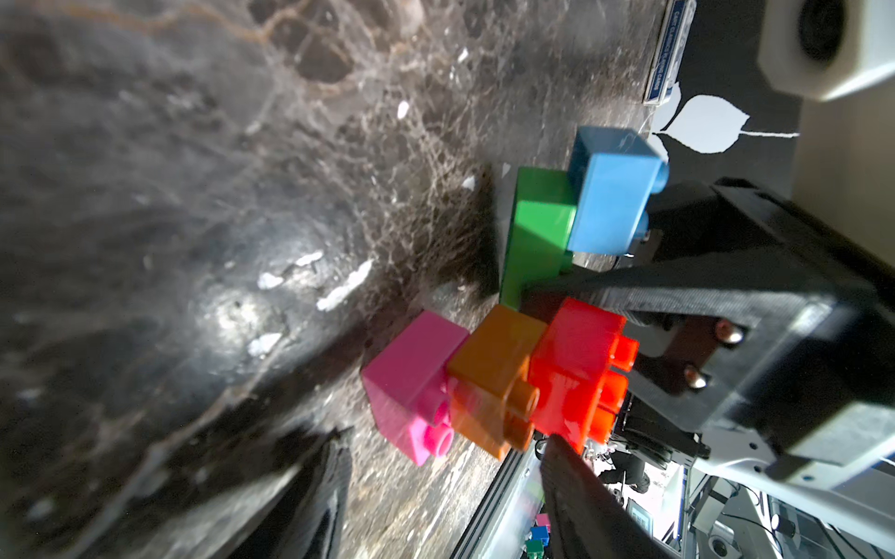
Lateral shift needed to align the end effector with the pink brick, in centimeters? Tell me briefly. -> About 0.8 cm left.
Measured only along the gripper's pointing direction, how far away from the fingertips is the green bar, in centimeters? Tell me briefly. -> The green bar is 4.1 cm ahead.
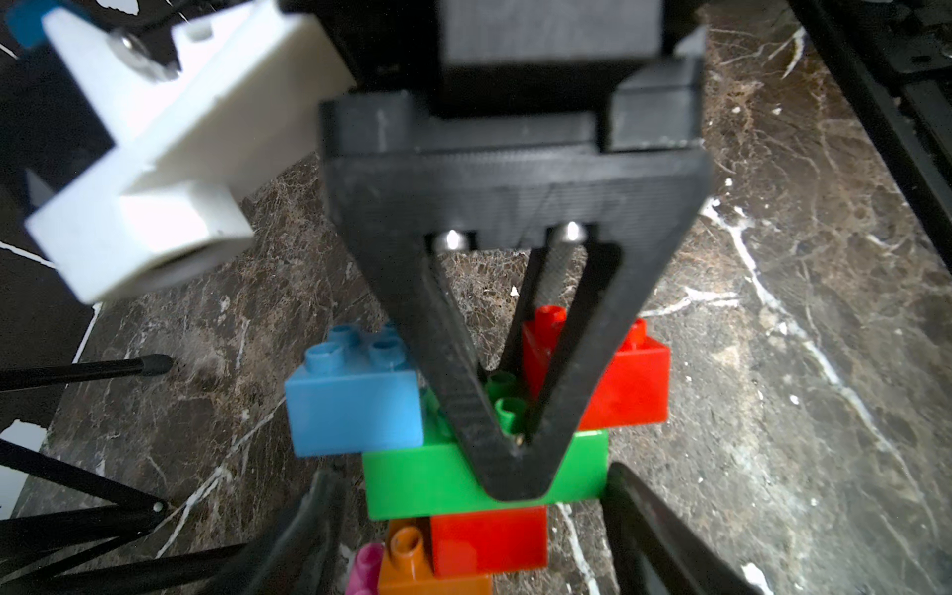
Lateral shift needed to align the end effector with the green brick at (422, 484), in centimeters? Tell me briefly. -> About 1.2 cm left.
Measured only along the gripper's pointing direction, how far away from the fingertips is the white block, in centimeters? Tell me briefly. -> The white block is 1.0 cm ahead.
